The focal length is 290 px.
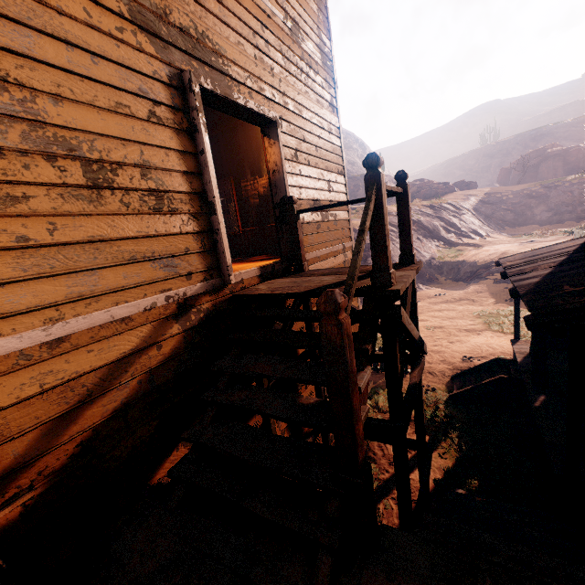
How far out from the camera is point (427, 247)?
1034 inches

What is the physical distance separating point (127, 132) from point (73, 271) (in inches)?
52.7

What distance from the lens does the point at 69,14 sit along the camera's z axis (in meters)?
2.25

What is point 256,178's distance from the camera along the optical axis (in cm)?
852

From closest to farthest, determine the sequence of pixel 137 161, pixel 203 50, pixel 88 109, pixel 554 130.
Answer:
1. pixel 88 109
2. pixel 137 161
3. pixel 203 50
4. pixel 554 130

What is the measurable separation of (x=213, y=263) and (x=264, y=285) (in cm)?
75

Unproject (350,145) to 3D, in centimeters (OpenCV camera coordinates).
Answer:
(1466, -3705, 7388)

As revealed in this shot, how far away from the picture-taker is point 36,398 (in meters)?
2.03

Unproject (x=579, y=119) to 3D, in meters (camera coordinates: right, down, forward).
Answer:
(56.00, -33.85, 57.16)

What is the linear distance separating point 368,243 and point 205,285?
76.0 feet

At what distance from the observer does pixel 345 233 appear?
7234 mm

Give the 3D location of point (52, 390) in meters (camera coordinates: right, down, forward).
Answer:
(-1.73, 0.71, 2.11)

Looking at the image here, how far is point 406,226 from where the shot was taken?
374 centimetres

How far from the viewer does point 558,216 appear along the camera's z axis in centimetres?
3275

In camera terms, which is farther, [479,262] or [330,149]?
[479,262]

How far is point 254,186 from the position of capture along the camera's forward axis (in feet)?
28.3

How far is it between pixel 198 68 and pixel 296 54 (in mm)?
2891

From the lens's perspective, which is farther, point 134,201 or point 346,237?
point 346,237

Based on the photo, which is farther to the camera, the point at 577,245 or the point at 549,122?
the point at 549,122

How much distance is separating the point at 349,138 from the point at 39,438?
3382 inches

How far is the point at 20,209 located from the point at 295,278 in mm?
2865

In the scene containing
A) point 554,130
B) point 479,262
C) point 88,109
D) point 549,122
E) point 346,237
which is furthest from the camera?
point 549,122

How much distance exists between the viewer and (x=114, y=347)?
2.48 m
